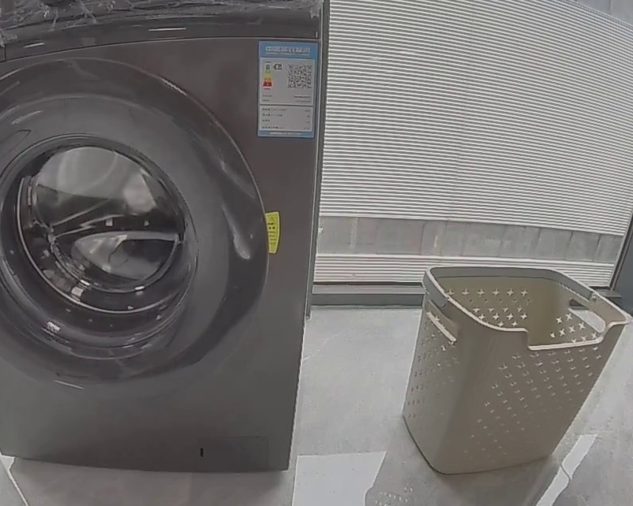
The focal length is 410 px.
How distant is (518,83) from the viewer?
130.5 centimetres

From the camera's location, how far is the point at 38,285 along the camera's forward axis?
0.53 meters

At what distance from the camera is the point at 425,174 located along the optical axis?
1358mm

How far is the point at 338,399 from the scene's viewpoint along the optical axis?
3.126ft

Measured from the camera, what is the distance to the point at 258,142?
0.49m

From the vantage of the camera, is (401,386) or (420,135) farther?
(420,135)

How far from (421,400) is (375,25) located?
1.01m

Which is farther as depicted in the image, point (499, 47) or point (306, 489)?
point (499, 47)

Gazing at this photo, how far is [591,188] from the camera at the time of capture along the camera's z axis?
152.3 cm

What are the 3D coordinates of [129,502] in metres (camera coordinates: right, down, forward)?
(-0.326, 0.447, 0.594)

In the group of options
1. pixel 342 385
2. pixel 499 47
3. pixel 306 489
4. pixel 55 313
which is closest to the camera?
pixel 55 313

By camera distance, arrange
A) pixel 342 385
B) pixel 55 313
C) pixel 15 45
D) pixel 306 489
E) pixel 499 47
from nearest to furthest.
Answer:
pixel 15 45
pixel 55 313
pixel 306 489
pixel 342 385
pixel 499 47

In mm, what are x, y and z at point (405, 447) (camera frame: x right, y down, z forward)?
(203, 407, 822)

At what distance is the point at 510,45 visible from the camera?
1250mm

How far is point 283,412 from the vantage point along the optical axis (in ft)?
2.12

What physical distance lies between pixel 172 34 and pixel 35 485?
31.51 inches

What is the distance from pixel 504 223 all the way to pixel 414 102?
56.9 centimetres

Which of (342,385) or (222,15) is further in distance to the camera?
(342,385)

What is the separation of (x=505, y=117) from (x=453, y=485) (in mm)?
1140

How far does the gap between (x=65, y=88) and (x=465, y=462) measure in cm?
91.3

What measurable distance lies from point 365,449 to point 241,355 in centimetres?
39.9

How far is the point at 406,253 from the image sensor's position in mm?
1460

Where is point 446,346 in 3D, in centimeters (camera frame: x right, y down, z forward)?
(23.5, 16.0, 71.9)
